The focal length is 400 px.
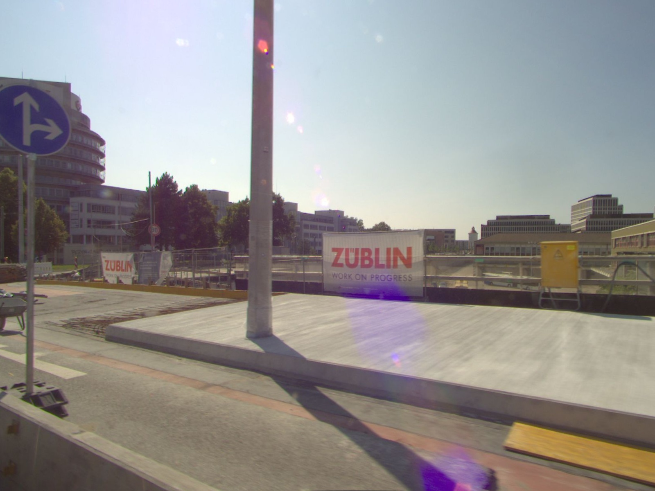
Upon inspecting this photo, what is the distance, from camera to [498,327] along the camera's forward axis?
263 inches

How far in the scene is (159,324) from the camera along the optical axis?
7.87 meters

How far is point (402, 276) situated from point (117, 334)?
22.2 feet

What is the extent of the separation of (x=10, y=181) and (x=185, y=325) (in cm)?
7073

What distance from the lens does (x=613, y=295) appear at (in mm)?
8060

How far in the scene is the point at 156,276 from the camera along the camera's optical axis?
20.2 metres

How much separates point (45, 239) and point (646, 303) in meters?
59.5

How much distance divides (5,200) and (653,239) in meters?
111

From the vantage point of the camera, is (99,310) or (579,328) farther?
(99,310)

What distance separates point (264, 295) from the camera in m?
6.48

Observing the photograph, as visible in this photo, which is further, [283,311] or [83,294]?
[83,294]

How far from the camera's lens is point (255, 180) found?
655 cm

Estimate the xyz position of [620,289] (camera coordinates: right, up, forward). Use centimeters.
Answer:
(613, -88, 800)

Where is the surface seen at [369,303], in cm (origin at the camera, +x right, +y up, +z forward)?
(103, -137, 979)

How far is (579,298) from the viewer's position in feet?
26.7

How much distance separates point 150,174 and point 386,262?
15656mm

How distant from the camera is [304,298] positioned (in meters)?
11.1

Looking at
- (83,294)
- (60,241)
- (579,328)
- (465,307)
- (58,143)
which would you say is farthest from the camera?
(60,241)

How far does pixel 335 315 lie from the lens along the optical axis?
8.17 meters

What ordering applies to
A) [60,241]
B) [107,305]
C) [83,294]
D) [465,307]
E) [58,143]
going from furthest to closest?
[60,241] → [83,294] → [107,305] → [465,307] → [58,143]

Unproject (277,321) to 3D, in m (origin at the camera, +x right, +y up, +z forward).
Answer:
(-0.94, -1.41, 7.82)

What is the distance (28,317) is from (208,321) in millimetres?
5926

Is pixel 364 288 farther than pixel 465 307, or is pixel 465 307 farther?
pixel 364 288
